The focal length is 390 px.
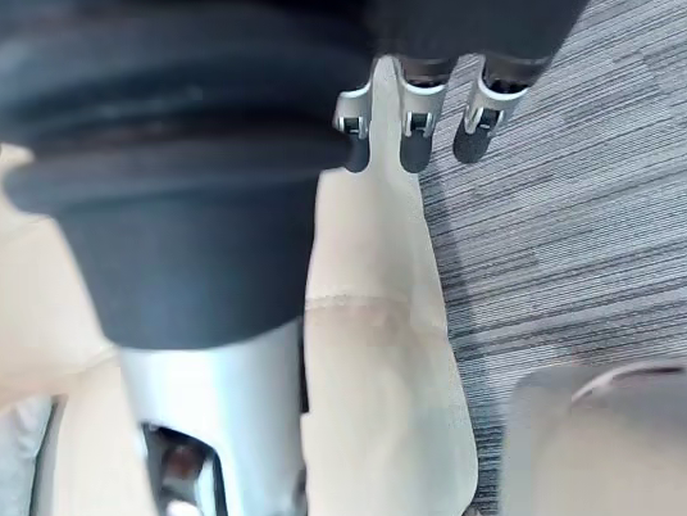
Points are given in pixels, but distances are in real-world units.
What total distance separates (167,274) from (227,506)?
0.04 meters

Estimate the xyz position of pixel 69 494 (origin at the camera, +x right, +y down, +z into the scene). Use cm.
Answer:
(-24.5, 21.2, 34.9)

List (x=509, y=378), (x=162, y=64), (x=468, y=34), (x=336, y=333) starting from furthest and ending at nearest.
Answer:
(x=509, y=378), (x=336, y=333), (x=468, y=34), (x=162, y=64)

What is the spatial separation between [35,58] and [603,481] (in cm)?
22.1

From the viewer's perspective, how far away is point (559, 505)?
17.5cm

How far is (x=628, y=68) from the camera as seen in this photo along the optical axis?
60.2 centimetres

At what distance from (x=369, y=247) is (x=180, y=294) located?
29.9cm

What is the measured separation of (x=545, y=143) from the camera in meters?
0.63

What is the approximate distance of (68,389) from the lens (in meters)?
0.40

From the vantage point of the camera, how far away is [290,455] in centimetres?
6.4

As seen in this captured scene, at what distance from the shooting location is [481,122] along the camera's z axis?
153 mm

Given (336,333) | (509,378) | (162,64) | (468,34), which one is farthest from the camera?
(509,378)

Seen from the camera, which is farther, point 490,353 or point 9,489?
point 490,353

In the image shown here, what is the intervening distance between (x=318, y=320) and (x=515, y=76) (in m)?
0.22

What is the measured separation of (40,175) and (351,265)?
28.2 cm

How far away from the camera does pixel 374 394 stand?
0.28 metres

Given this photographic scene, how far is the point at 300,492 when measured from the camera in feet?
0.23

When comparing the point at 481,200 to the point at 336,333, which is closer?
the point at 336,333

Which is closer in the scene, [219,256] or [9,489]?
[219,256]

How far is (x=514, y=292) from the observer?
58.7 cm

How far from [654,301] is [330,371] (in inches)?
18.79

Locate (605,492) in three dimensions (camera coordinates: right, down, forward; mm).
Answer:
(111, 99, 158)

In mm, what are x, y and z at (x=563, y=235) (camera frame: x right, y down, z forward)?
(336, -34, 577)
